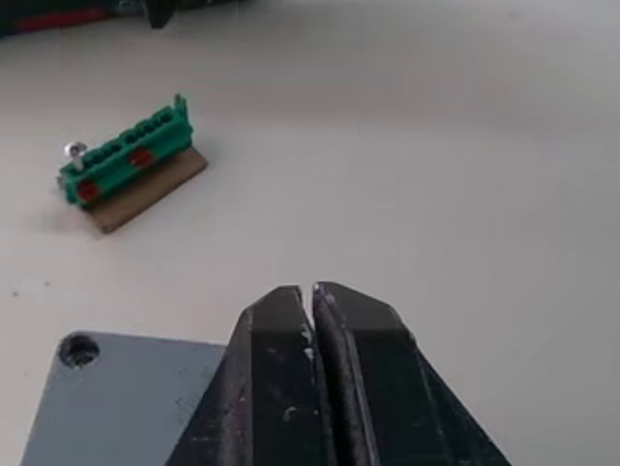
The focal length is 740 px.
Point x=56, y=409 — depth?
Approximately 5.0in.
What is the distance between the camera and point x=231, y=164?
Approximately 9.6in.
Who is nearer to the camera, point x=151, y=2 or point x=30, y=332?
Point x=30, y=332.
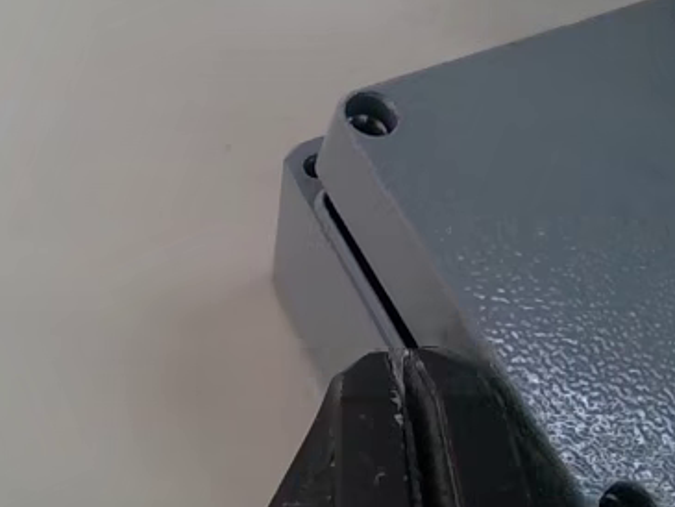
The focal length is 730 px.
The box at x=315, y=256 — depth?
Approximately 4.6in.
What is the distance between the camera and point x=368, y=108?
Approximately 3.9in.
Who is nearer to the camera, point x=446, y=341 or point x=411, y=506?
Point x=411, y=506.
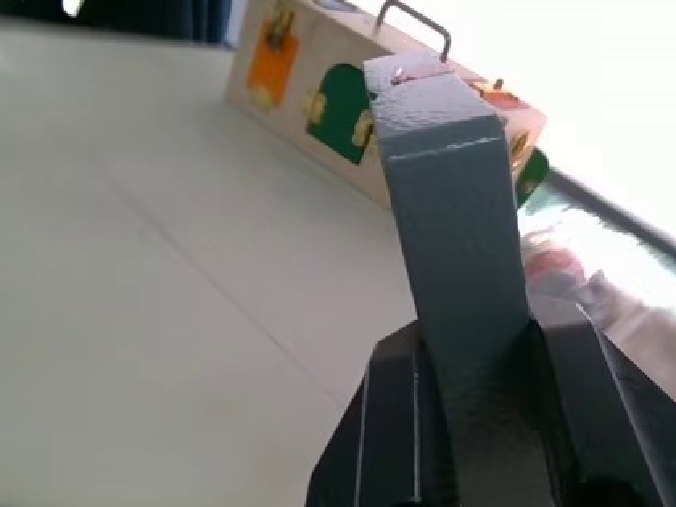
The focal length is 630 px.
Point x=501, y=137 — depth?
Approximately 3.1in.
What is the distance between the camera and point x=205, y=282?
Approximately 14.9in.
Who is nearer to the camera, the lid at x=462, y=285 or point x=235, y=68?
The lid at x=462, y=285.
